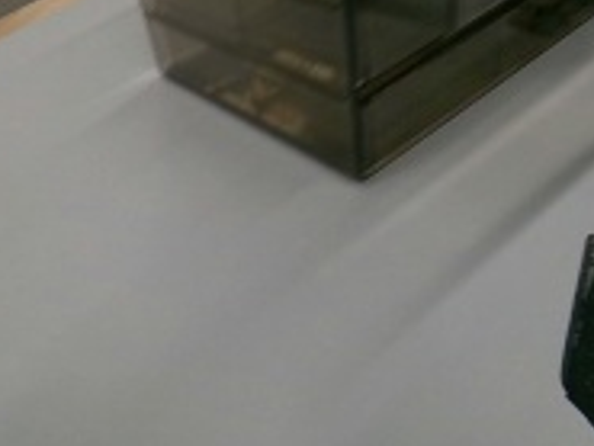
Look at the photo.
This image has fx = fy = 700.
* **point <290, 171> camera range:** 0.276 m
* **camera-to-white sheet at <197, 354> distance:** 0.215 m
* **proximity winner point <49, 357> vs point <415, 190>:** point <49, 357>
